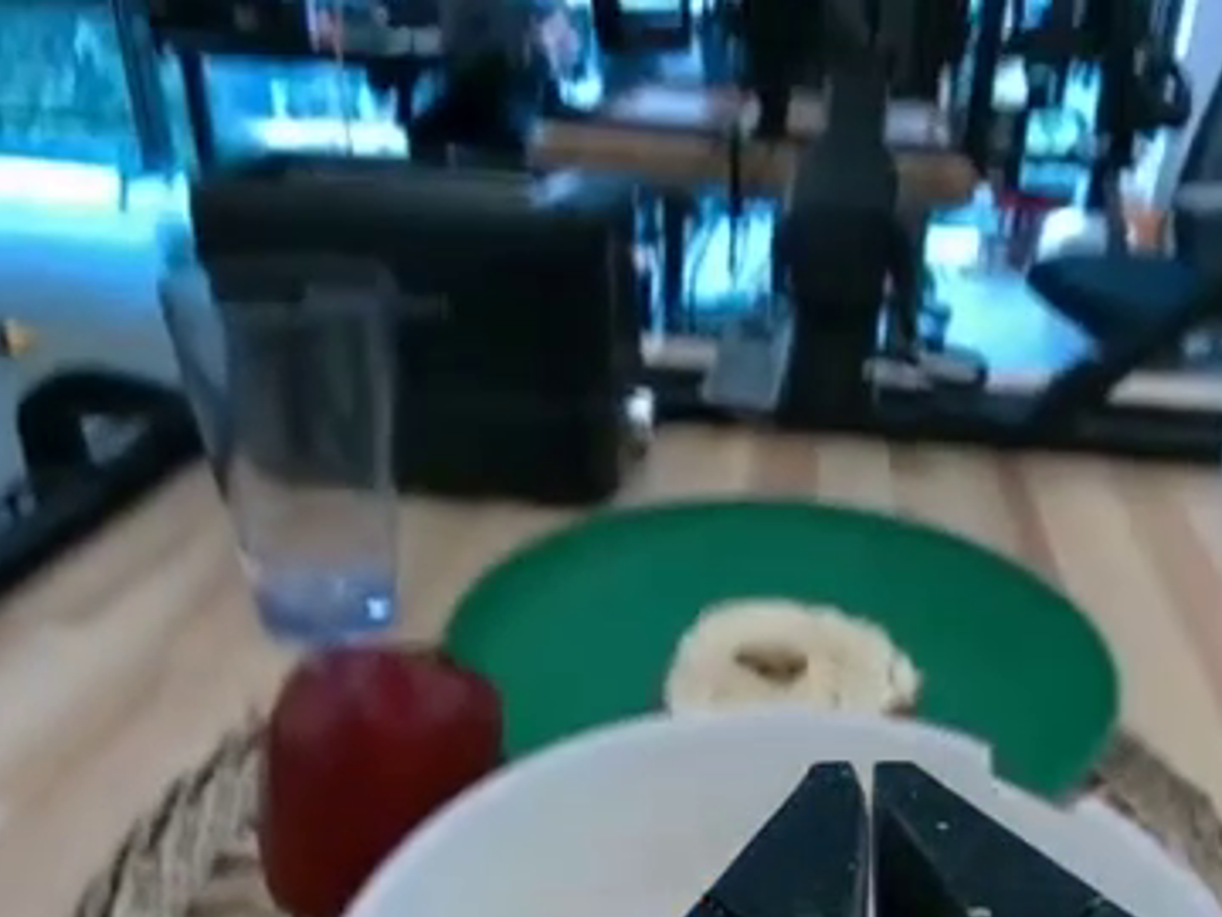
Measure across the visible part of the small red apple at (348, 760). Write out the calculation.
Physical size ≈ 7.3 cm
Edge pixels: (263, 843), (454, 660)
Apparent size = √((454 − 263)² + (843 − 660)²) = 265 px
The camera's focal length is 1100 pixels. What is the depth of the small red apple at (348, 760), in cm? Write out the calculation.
Depth = focal length × physical size / apparent size = 1100 × 7.3 / 265 = 30.3 cm
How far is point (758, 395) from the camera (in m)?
0.733
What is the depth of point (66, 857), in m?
0.355
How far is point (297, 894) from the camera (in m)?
0.306
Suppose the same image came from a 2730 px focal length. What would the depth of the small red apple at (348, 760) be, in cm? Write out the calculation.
Depth = focal length × physical size / apparent size = 2730 × 7.3 / 265 = 75.2 cm
